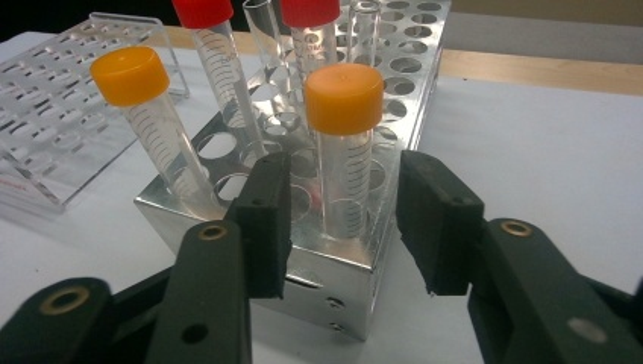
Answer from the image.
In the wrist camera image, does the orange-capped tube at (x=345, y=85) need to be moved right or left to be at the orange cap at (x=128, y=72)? left
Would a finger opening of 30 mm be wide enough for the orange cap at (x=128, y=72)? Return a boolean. true
